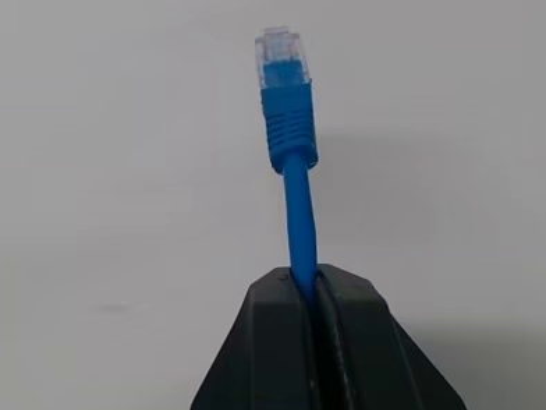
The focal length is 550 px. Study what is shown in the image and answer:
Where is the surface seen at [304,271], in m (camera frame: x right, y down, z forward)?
(0.005, 0.011, 0.088)

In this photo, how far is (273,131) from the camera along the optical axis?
0.109 metres

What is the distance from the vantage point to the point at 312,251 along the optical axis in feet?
0.300

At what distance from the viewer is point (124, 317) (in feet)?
0.489

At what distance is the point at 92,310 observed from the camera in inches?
6.00

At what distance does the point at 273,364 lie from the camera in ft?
0.215

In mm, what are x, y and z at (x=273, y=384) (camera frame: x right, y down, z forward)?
(0, 21, 63)

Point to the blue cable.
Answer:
(295,214)

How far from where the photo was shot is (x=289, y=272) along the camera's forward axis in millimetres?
93

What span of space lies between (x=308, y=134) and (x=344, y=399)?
5.5 cm

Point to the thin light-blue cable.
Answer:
[293,165]

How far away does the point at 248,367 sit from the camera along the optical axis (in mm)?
66

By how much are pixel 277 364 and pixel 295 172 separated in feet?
0.146

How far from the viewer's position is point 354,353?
68 mm
